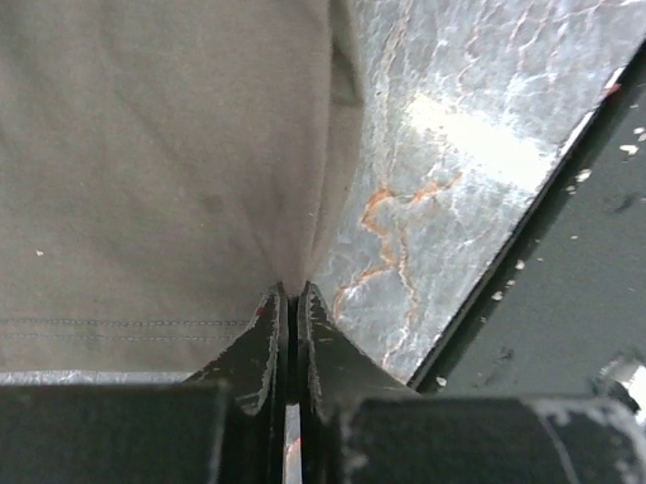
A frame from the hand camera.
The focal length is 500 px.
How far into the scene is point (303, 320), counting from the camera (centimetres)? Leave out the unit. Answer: 11.4
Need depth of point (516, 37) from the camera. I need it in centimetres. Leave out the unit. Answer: 14.8
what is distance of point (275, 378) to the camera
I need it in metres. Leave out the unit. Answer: 0.082
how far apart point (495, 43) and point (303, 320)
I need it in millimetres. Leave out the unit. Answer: 102
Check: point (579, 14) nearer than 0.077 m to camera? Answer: No
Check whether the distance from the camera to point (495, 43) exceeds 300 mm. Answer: No
